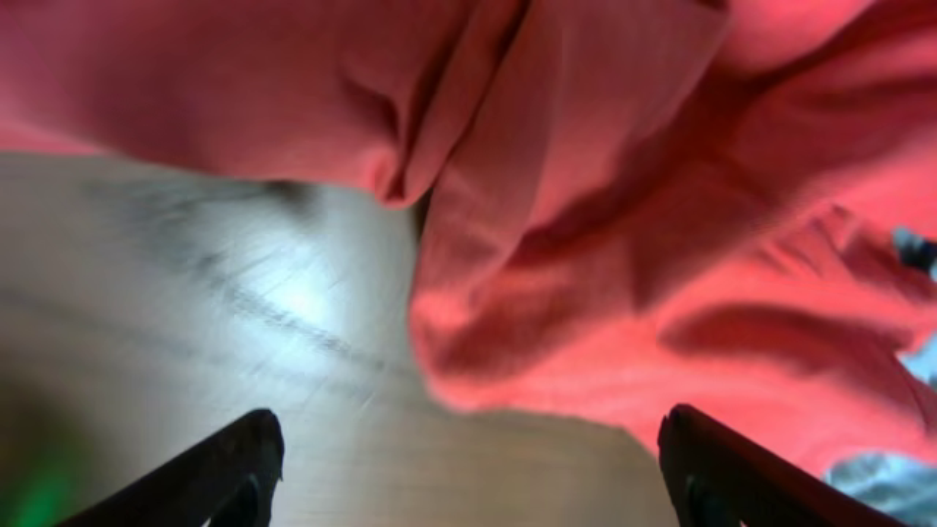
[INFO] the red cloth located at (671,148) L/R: Right.
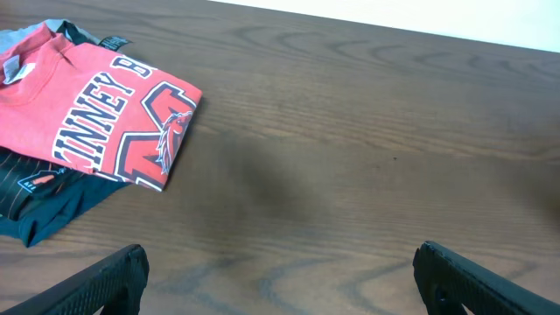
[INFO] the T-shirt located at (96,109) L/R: Left.
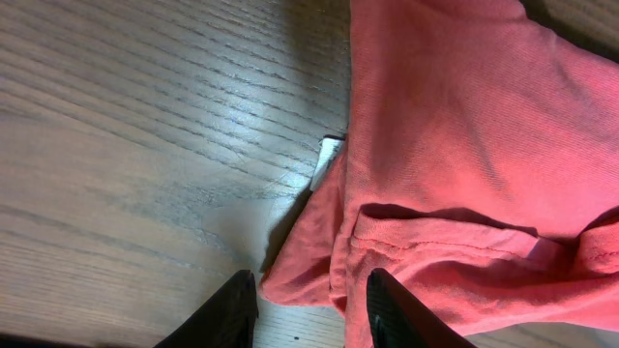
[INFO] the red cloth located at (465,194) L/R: Right.
